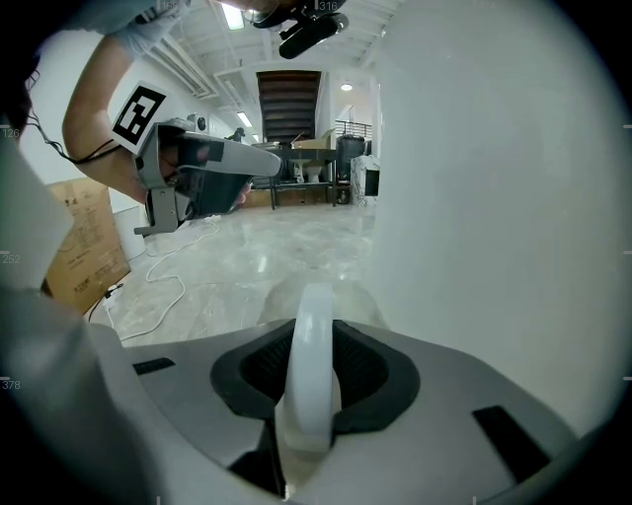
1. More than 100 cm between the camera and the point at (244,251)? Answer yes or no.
no
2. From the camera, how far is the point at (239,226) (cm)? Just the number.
140.2
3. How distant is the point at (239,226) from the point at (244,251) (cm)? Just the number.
70.4
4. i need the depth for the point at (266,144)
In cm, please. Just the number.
238.2
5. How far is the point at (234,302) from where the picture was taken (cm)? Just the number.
46.1
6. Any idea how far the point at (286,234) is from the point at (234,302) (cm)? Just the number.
71.1
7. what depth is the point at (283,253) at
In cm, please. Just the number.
82.1
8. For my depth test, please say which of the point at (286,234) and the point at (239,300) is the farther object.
point at (286,234)
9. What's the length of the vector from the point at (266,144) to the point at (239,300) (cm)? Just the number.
292.9
